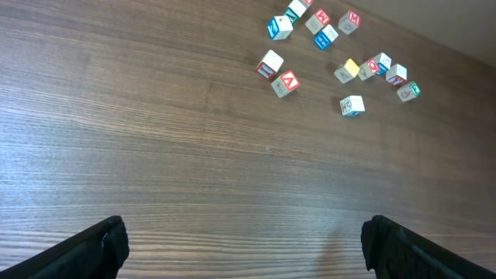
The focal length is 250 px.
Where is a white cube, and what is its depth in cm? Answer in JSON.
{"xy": [352, 103], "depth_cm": 46.4}
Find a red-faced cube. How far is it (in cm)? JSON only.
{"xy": [397, 73], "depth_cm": 54.4}
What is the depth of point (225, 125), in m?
0.386
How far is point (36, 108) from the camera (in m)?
0.295
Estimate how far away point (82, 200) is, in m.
0.292
